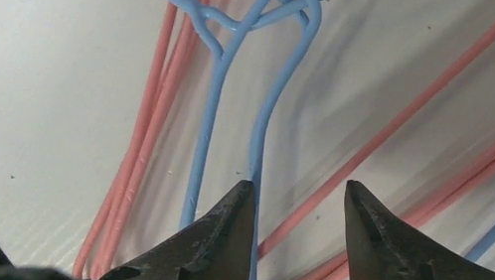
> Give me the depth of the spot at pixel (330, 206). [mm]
165 mm
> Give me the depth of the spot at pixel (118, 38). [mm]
197 mm
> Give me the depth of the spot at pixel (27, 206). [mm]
222 mm
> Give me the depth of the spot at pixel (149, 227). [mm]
197 mm
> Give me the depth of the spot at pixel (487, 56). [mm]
141 mm
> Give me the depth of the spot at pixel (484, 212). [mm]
144 mm
